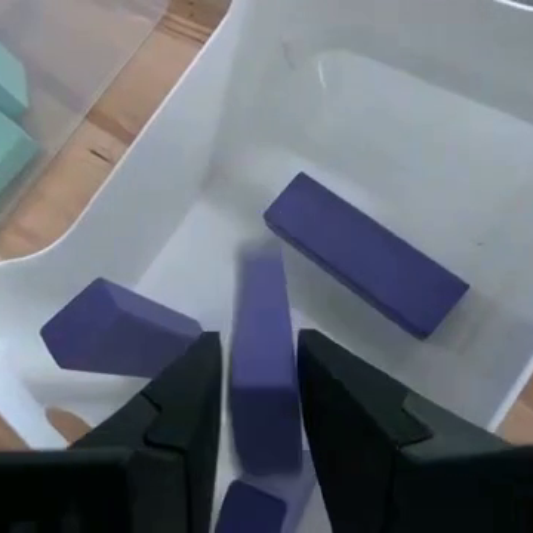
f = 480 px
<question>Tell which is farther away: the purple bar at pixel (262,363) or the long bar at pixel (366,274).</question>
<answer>The long bar is the farther one.</answer>
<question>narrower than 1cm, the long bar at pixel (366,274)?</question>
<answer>no</answer>
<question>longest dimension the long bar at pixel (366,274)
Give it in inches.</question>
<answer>Around 3.0in long.</answer>
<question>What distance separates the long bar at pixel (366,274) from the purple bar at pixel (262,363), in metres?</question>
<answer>roughly 0.088m</answer>
